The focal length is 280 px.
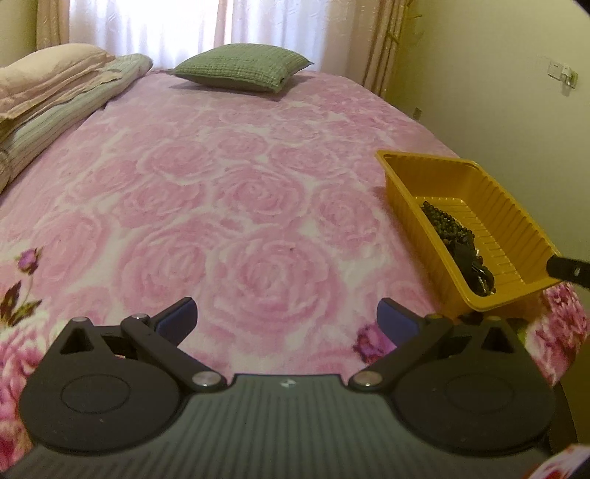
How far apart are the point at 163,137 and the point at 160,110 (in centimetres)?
21.4

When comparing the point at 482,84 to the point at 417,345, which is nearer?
the point at 417,345

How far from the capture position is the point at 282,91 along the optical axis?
84.9cm

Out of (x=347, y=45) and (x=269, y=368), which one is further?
(x=347, y=45)

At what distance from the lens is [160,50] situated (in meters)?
1.38

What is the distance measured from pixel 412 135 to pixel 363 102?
0.911 ft

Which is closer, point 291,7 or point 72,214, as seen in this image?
point 72,214

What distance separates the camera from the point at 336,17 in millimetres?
1411

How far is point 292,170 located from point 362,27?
177.7cm

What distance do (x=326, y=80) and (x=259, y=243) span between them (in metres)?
1.01

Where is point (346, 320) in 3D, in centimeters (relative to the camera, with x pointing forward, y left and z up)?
(22.3, -5.0, -7.5)

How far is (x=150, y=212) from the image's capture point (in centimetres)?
30.0

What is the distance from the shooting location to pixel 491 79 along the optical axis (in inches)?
41.03

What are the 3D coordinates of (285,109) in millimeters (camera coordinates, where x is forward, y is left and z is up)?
(680, 8, 327)

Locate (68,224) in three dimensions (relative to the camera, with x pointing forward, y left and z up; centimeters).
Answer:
(26.3, 27.5, 1.1)

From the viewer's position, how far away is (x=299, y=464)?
0.04 m

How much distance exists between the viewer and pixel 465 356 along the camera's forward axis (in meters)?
0.06

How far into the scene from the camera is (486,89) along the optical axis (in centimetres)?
110.5

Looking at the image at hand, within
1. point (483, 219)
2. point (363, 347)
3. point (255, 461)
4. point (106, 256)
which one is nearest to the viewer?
point (255, 461)

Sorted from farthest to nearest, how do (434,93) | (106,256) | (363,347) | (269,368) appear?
(434,93) → (106,256) → (363,347) → (269,368)

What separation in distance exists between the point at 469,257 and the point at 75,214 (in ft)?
1.51

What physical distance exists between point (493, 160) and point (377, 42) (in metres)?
1.13

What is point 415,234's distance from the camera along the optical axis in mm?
288
